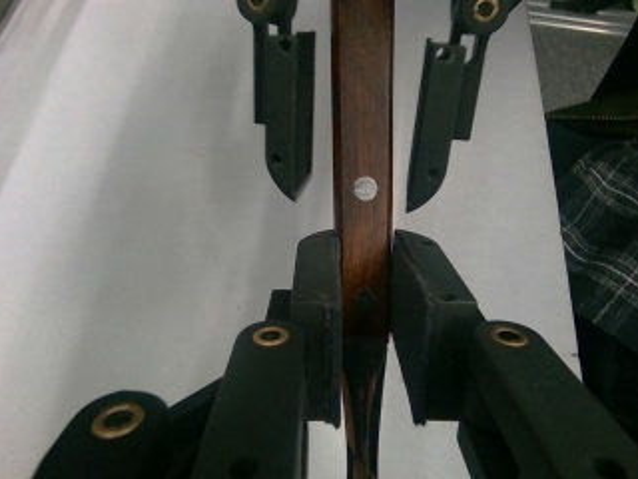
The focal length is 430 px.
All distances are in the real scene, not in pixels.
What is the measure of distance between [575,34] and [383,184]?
3.308 ft

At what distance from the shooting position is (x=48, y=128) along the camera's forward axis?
0.639 feet

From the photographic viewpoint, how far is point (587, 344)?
0.776 ft

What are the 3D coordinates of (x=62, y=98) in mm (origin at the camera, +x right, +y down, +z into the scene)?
(-119, -65, 201)

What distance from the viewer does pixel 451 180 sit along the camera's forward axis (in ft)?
0.629

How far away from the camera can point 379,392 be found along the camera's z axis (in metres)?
0.093

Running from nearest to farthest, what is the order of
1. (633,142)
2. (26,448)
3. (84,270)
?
(26,448), (84,270), (633,142)

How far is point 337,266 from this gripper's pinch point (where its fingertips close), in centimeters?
3.0

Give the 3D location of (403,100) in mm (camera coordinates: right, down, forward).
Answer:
(41, -67, 207)

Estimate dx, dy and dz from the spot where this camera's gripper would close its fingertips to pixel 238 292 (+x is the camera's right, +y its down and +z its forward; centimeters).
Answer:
(-4.3, 1.3, 5.7)

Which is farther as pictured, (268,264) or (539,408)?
(268,264)

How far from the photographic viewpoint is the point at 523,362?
5.9cm

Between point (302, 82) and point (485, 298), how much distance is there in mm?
117

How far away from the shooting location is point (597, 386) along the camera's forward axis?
0.225 m

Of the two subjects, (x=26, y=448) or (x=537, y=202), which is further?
(x=537, y=202)

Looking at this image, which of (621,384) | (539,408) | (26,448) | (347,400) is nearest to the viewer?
(539,408)

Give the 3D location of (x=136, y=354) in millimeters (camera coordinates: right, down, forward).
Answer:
(-67, 42, 160)

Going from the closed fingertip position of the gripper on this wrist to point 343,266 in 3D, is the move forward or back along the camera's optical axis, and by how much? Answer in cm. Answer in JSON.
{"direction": "back", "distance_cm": 2.0}

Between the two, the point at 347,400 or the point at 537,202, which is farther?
the point at 537,202

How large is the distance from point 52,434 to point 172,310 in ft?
0.184

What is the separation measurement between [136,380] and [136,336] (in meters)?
0.016

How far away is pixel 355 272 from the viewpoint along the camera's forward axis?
0.093m

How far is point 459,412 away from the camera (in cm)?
7.4

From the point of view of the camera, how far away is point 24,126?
195 millimetres

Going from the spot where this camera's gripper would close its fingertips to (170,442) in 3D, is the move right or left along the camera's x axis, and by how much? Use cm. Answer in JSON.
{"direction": "left", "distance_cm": 3.1}

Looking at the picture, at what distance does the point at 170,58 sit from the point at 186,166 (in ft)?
0.205

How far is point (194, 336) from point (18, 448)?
0.067 m
